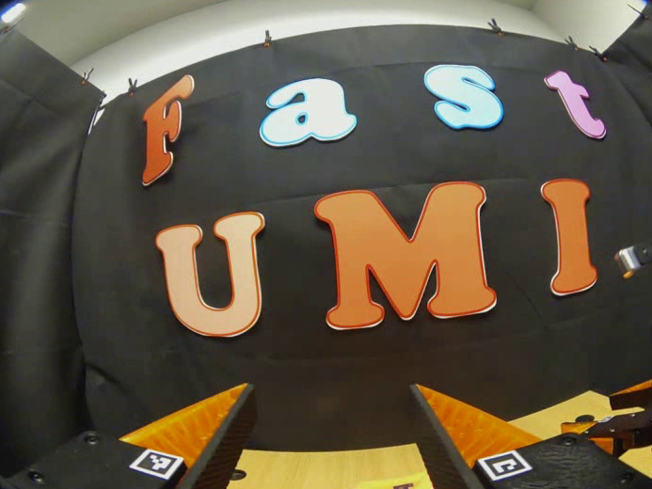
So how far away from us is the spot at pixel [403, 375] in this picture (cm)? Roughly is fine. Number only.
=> 60
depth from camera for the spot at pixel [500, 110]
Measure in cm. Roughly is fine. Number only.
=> 64
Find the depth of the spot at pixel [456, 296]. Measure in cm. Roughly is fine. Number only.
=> 59
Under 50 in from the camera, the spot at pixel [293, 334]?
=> yep
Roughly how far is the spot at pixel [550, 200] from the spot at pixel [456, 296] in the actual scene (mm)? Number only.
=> 351
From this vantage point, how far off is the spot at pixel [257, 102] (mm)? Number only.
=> 719
